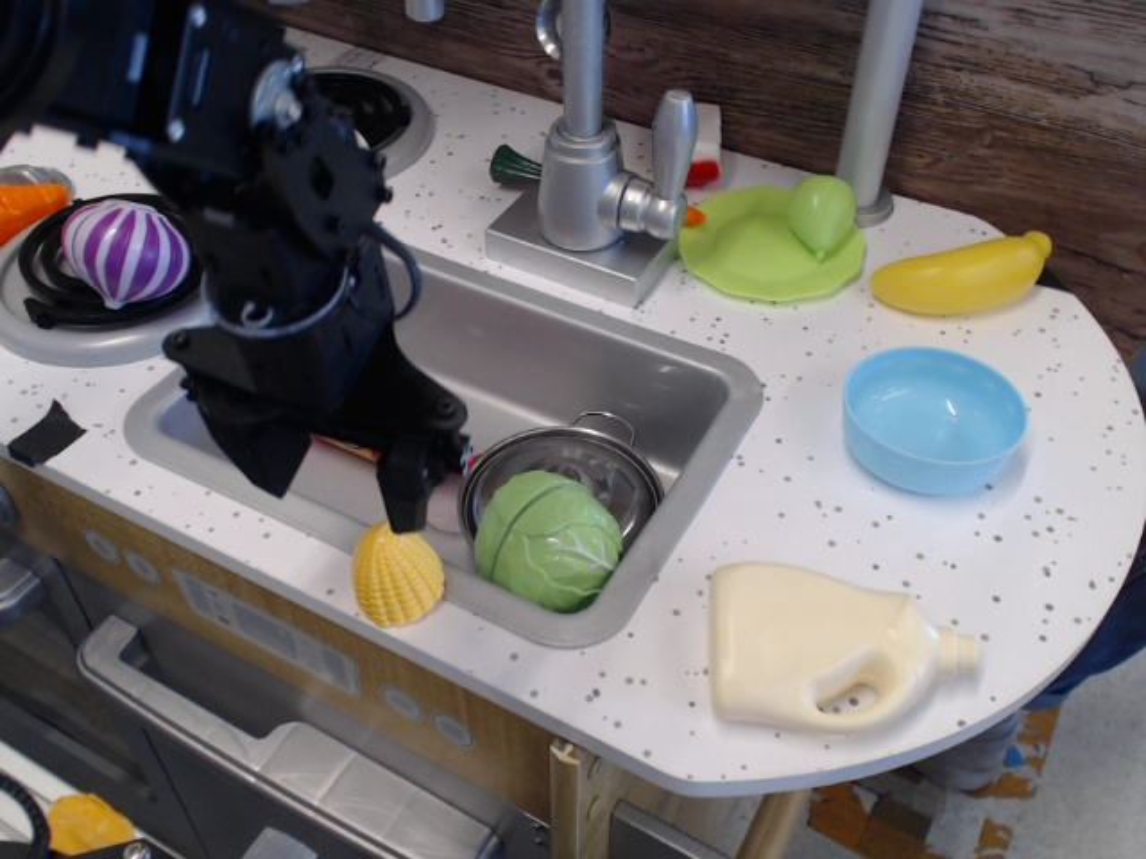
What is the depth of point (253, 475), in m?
0.379
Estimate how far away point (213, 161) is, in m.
0.230
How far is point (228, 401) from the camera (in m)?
0.352
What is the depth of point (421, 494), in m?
0.351
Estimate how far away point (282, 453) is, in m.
0.388
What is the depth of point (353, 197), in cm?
28.6
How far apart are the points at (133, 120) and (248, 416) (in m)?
0.159
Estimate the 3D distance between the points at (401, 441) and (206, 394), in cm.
6.8
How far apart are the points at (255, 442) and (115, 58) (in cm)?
18.2
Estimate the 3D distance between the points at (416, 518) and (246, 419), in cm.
6.4
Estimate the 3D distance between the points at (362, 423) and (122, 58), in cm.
16.3
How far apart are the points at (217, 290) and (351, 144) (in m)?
0.054
